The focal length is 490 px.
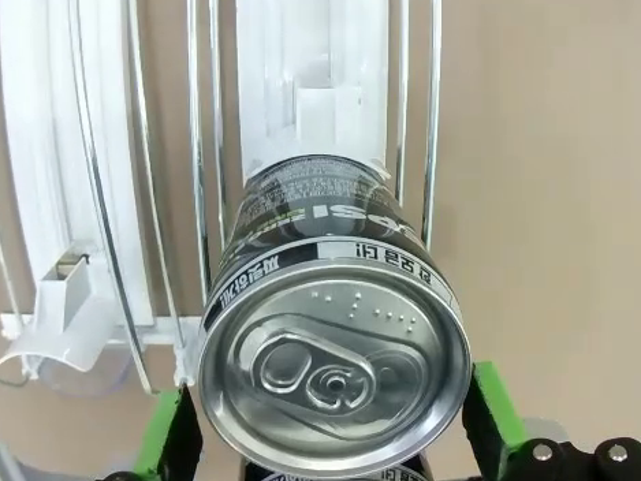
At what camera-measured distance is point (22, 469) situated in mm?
1448

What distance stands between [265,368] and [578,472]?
0.071 m

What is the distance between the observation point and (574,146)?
0.231 m

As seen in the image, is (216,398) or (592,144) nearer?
(216,398)

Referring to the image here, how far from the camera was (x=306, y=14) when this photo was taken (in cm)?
19.8

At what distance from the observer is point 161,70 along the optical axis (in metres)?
0.206

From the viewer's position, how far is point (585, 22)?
20.7 cm

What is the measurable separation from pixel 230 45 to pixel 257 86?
2.2 centimetres

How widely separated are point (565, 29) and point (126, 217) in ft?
0.767

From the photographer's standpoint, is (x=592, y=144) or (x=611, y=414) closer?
(x=592, y=144)

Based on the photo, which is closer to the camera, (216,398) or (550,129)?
(216,398)

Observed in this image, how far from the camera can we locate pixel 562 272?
10.13 inches

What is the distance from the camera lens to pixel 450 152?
22.9 centimetres

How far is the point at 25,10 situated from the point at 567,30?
0.860 feet

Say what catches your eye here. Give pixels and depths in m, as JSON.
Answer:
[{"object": "straddled can", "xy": [334, 306], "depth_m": 0.089}]

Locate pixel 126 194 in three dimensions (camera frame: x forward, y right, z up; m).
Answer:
(0.221, -0.092, 0.022)

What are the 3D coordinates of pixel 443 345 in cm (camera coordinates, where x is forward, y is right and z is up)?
(9.3, 2.4, -2.0)

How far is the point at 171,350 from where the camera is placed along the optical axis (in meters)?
0.261
